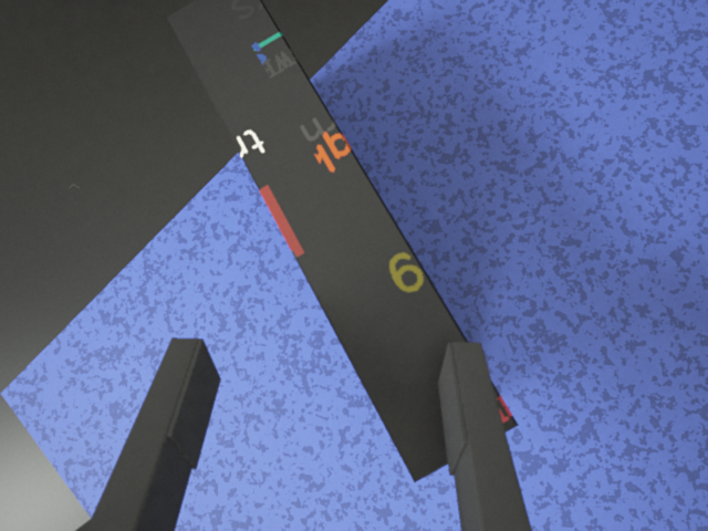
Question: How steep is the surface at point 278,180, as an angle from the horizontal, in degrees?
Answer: 0

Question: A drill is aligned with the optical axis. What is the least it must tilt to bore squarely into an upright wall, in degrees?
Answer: 77

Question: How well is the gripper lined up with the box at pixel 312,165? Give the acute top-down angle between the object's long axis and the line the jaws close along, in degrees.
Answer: 60

